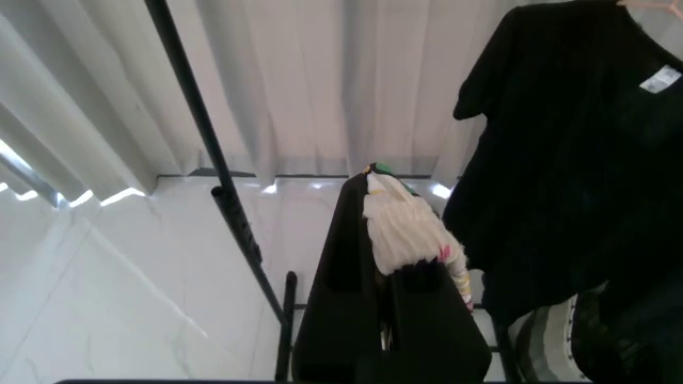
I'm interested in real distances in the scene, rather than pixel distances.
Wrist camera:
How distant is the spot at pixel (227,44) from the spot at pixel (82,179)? Around 900 mm.
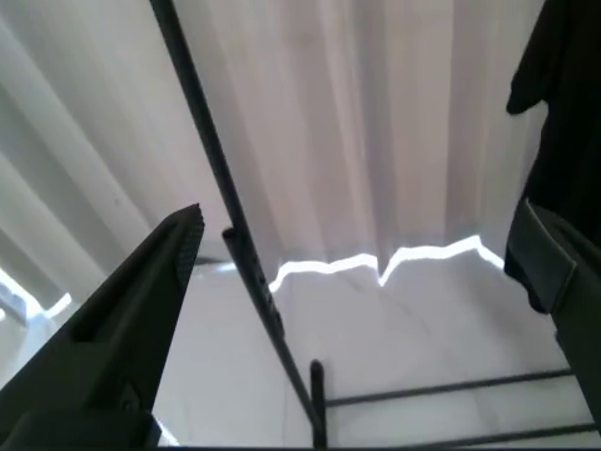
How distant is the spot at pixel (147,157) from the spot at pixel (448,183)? Around 969 mm.
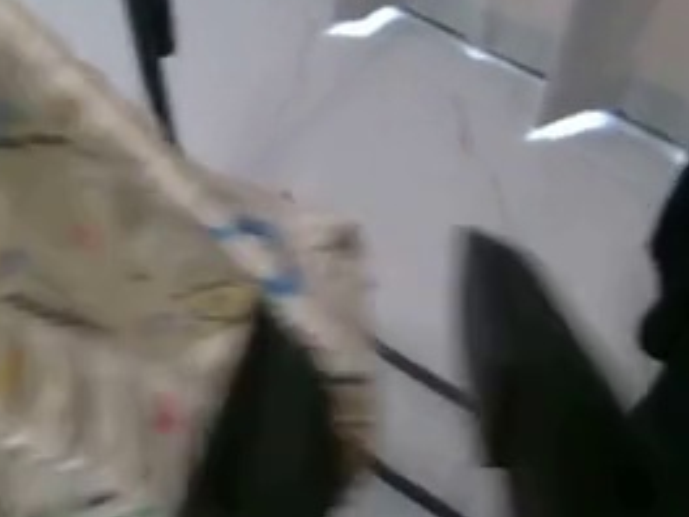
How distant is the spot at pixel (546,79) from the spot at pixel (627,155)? Around 180 mm.
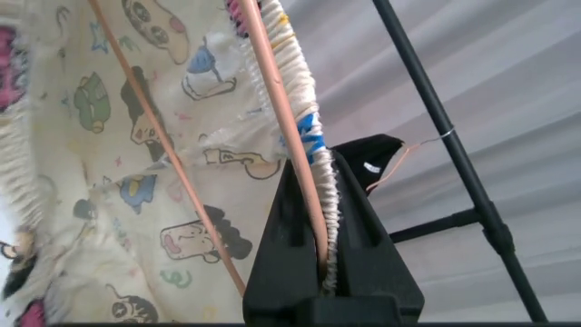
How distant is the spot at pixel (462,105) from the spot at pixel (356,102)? Around 392 mm.
